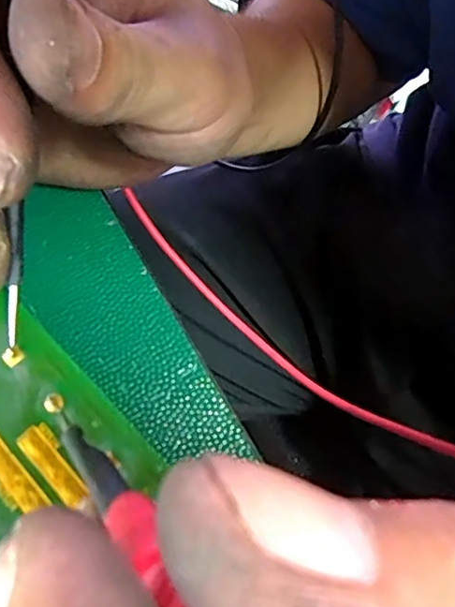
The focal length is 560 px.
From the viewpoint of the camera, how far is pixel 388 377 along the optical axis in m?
0.36

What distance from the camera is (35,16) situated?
0.07 m

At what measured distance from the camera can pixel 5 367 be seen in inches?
3.72

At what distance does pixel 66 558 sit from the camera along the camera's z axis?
0.04m

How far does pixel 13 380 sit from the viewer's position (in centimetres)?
9.4

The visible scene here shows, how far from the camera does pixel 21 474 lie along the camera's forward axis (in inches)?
3.50

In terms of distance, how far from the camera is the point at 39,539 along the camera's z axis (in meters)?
0.05
